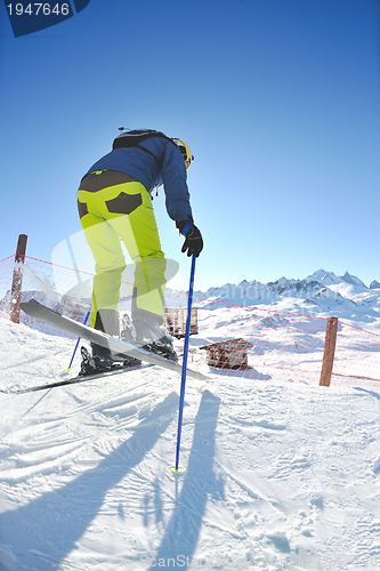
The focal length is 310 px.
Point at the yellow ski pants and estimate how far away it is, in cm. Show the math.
Location: (104, 235)
Edge pixels: (107, 170), (132, 315)
Apparent size = √((132 − 107)² + (315 − 170)²) = 147 px
Physical size ≈ 91.0 cm
Depth = focal length × physical size ÷ apparent size = 310 × 91.0 ÷ 147 = 191.9 cm
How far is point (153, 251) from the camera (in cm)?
192.9
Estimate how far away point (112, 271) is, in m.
2.031
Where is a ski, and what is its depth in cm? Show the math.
Location: (100, 338)
Edge pixels: (21, 304), (208, 377)
Apparent size = √((208 − 21)² + (377 − 304)²) = 201 px
Physical size ≈ 112.1 cm
Depth = focal length × physical size ÷ apparent size = 310 × 112.1 ÷ 201 = 172.9 cm
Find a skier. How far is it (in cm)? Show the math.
Location: (137, 231)
Edge pixels: (123, 363), (144, 130)
Apparent size = √((144 − 123)² + (363 − 130)²) = 234 px
Physical size ≈ 145.1 cm
Depth = focal length × physical size ÷ apparent size = 310 × 145.1 ÷ 234 = 192.2 cm
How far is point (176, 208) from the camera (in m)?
1.882
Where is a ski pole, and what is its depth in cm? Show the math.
Location: (184, 362)
Edge pixels: (175, 472), (193, 255)
Apparent size = √((193 − 175)² + (472 − 255)²) = 218 px
Physical size ≈ 117.7 cm
Depth = focal length × physical size ÷ apparent size = 310 × 117.7 ÷ 218 = 167.4 cm
